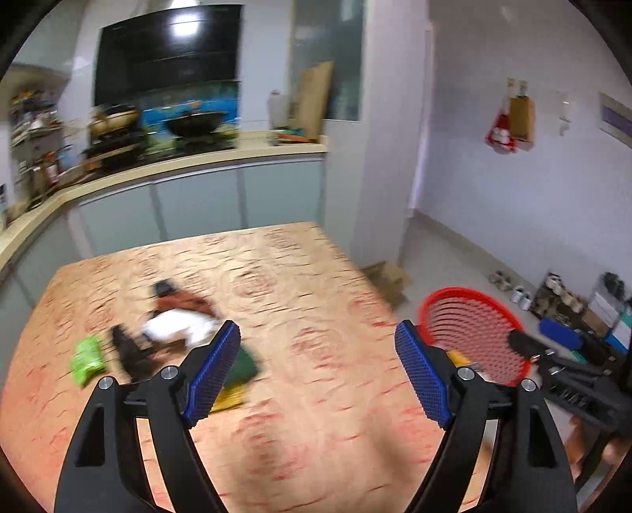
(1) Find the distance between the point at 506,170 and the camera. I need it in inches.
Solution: Close to 52.5 in.
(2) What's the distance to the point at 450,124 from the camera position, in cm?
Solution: About 165.0 cm.
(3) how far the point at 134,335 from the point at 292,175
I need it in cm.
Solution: ~91.8 cm
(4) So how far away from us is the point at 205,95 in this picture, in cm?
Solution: Its depth is about 105.0 cm.
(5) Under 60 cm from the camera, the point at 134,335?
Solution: Yes.
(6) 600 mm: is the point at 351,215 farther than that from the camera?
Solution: Yes.
